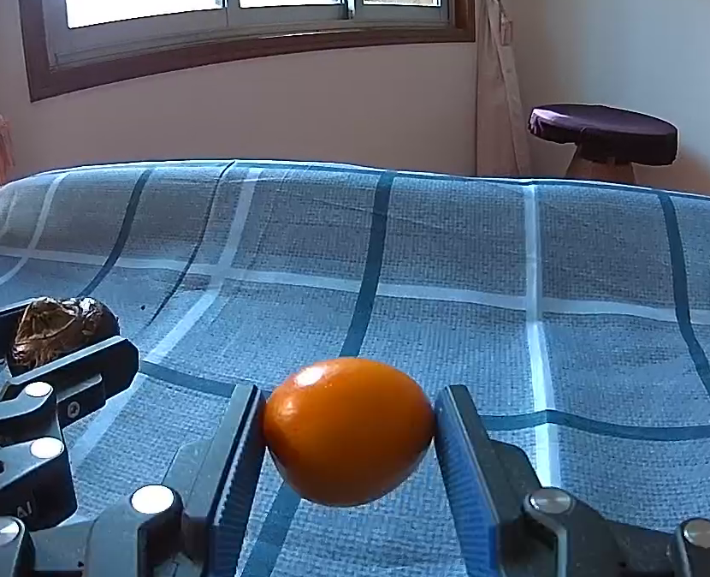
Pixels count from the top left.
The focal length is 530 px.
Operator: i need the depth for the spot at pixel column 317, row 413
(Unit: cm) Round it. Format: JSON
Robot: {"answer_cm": 11}
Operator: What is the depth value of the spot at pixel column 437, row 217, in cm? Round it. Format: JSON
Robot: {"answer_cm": 35}
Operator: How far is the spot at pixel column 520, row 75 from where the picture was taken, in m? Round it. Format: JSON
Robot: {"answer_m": 2.33}
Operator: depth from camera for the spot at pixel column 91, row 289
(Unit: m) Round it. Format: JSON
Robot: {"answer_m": 0.36}
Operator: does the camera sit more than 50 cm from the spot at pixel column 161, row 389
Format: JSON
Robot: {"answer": false}
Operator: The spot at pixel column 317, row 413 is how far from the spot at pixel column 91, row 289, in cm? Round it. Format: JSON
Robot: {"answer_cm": 32}
